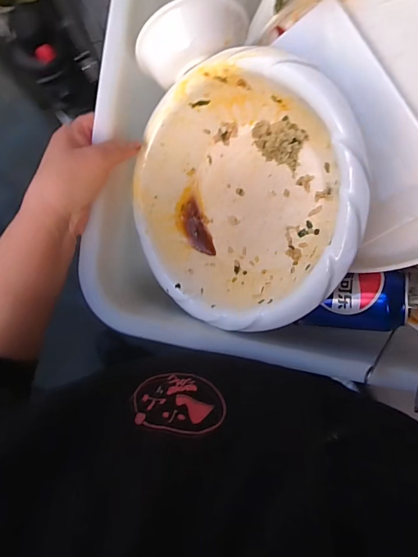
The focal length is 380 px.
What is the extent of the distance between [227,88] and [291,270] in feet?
0.578

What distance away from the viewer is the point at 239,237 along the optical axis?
40.1cm

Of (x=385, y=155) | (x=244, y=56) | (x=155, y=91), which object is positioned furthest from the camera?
(x=155, y=91)

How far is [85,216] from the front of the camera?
0.351m

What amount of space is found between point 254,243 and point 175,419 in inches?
8.09

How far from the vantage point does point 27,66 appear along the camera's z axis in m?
1.067

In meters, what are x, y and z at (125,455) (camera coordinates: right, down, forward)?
(-0.127, 0.269, 0.577)

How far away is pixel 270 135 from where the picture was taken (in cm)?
35.2

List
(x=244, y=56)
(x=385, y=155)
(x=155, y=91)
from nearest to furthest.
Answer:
1. (x=244, y=56)
2. (x=385, y=155)
3. (x=155, y=91)

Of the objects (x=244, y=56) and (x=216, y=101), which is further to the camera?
(x=216, y=101)

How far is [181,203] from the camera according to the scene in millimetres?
427

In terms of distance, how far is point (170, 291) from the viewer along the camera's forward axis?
401 mm

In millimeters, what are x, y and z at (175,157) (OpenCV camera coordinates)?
(-36, -129, 403)

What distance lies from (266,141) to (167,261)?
0.517ft

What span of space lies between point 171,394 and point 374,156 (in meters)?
0.275

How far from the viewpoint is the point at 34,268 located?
1.065 ft

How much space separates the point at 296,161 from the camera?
0.350m

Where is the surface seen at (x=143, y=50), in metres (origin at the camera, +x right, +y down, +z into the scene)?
(-0.062, -0.215, 0.359)

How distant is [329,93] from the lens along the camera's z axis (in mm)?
278

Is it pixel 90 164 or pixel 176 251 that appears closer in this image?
pixel 90 164

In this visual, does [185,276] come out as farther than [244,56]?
Yes

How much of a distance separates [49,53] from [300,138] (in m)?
0.958

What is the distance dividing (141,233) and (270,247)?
14.0 cm
